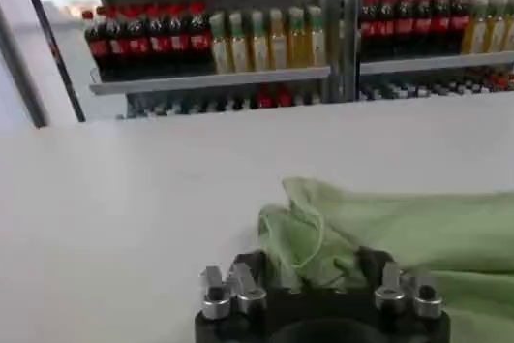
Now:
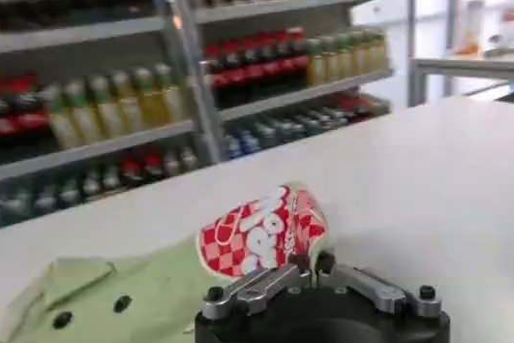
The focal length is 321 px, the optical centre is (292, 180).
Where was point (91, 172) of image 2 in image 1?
[231, 100]
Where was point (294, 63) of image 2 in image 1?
[451, 24]
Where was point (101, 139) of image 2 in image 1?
[247, 70]
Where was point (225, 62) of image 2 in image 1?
[378, 12]
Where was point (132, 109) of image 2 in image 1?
[279, 45]
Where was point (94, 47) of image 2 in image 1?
out of view
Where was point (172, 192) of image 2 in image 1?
[333, 115]
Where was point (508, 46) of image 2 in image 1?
out of view
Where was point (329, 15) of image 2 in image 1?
out of view
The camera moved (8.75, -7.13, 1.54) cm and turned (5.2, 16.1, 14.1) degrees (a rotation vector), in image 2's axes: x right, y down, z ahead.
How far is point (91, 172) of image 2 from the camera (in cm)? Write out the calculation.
Match in image 1: (231, 100)
Lens distortion: small
Corrected for the turn = (231, 100) rotated by (-5.2, -16.1, -14.1) degrees = (116, 154)
Parallax in x = 116 - 91 = 25 px
Pixels from centre = 116 - 292 = -176 px
Depth = (focal length × move right - pixels from centre × move ahead) / parallax = (321 × 8.75 - (-176) × 1.54) / 25 = (2808.75 - (-271.04)) / 25 = 3079.79 / 25 = 123.2 cm
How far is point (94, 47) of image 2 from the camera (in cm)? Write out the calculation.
Match in image 1: out of view, so can't triangulate
Depth by eye ≈ 123.8 cm
